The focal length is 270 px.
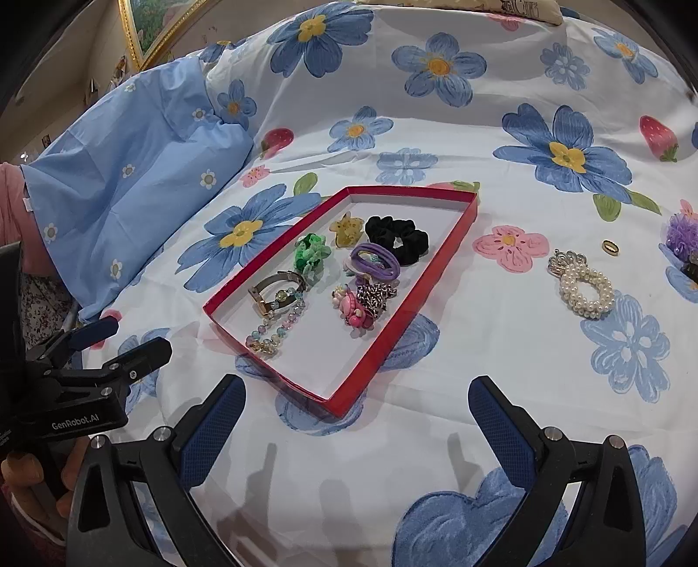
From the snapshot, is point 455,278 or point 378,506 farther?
point 455,278

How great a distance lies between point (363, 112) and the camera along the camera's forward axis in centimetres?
48.2

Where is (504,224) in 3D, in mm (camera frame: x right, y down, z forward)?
(174, -87, 268)

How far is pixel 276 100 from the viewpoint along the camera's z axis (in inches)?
20.32

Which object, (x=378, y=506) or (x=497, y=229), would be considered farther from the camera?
(x=497, y=229)

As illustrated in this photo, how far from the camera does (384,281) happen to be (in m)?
0.250

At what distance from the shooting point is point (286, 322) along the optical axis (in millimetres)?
256

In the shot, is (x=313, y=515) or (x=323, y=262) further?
(x=323, y=262)

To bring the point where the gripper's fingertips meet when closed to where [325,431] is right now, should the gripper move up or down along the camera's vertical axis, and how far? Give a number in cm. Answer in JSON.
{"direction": "down", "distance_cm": 5.0}

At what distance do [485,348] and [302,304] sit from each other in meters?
0.177

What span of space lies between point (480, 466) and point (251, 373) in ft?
0.620

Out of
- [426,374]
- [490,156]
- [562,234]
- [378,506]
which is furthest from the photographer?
[490,156]

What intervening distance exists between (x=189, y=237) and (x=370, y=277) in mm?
446

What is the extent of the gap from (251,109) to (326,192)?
16.67 inches

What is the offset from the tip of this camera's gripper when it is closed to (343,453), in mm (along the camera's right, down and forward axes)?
(-8, 58, 16)

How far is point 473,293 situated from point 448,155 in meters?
0.302

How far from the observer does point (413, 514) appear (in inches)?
4.04

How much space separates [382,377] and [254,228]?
0.357 metres

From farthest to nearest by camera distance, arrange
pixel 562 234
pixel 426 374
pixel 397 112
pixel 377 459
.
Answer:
pixel 397 112, pixel 562 234, pixel 426 374, pixel 377 459

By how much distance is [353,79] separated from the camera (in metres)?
0.427

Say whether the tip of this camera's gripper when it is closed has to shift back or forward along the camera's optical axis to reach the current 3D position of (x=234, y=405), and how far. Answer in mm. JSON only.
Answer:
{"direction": "back", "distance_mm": 32}

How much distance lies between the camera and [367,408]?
170 mm

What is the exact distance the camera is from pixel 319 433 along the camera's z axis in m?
0.159

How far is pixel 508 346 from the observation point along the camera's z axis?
0.173 metres

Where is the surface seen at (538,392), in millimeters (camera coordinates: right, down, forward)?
(122, 62, 140)

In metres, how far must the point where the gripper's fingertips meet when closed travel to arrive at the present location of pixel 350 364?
0.075

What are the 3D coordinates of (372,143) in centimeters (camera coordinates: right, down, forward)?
(3.6, -30.8, 46.9)
